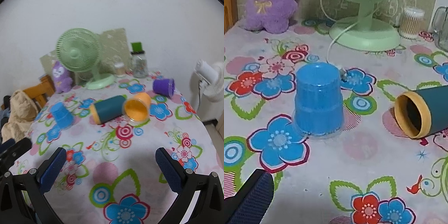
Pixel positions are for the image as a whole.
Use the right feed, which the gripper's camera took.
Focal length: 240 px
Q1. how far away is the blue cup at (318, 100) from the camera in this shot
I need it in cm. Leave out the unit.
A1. 27.4

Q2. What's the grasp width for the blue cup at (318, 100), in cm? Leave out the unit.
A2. 6.0

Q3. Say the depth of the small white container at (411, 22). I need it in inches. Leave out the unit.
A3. 23.2

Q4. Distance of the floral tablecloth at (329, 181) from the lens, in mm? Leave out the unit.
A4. 259

